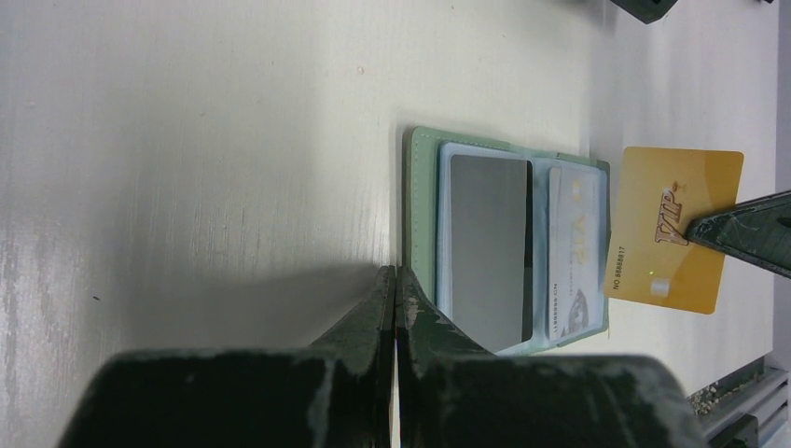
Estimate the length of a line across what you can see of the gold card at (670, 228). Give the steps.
Real size ≈ 8.4 cm
Edge pixels: (657, 304), (685, 149)
Size in pixels = √((685 − 657)² + (304 − 149)²) = 158 px
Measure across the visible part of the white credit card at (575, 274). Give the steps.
Real size ≈ 9.0 cm
Edge pixels: (575, 167), (575, 336)
Size in pixels = 336 − 167 = 169 px
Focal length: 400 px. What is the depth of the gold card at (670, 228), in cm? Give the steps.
Depth = focal length × real size / size in pixels = 400 × 8.4 / 158 = 21.3 cm
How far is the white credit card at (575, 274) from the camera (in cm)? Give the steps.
Depth = focal length × real size / size in pixels = 400 × 9.0 / 169 = 21.3 cm
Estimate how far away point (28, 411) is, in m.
0.092
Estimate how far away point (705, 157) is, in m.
0.205
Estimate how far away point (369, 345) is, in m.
0.078
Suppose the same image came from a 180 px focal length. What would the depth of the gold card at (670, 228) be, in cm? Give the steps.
Depth = focal length × real size / size in pixels = 180 × 8.4 / 158 = 9.6 cm
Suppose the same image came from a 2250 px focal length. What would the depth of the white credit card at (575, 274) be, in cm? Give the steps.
Depth = focal length × real size / size in pixels = 2250 × 9.0 / 169 = 119.8 cm
